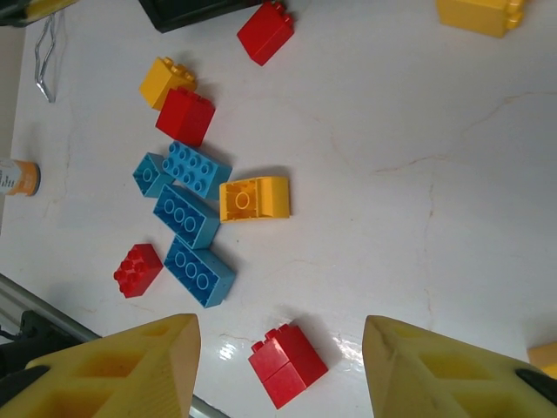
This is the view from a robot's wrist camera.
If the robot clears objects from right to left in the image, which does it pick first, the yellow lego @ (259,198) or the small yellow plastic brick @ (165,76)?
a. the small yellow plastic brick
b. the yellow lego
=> b
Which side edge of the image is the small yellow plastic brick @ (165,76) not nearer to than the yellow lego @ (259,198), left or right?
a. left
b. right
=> b
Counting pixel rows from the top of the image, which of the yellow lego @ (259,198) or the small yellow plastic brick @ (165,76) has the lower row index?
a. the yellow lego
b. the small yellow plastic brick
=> b
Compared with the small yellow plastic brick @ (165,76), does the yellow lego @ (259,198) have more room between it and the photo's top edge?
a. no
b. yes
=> b
